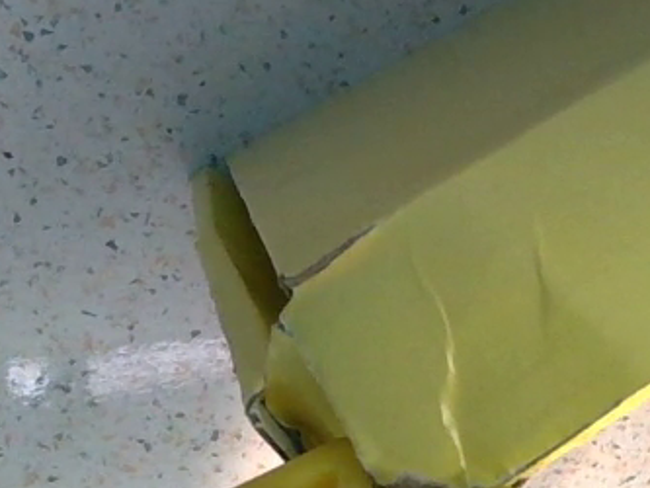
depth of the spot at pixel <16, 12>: 18.6 cm.
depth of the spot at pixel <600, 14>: 12.5 cm.
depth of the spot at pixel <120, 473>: 23.4 cm.
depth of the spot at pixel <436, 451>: 7.7 cm.
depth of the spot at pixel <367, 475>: 8.1 cm.
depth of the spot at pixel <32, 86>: 19.3 cm.
